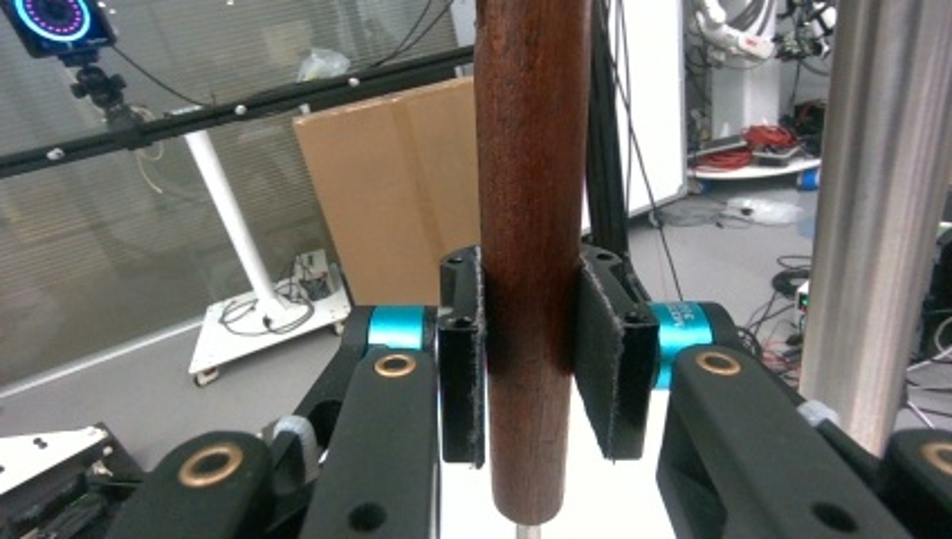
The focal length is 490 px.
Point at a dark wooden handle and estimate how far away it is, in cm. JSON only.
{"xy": [531, 225], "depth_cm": 9.1}
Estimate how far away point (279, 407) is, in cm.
176.1
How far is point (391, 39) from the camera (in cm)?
249.4
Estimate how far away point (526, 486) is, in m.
0.13
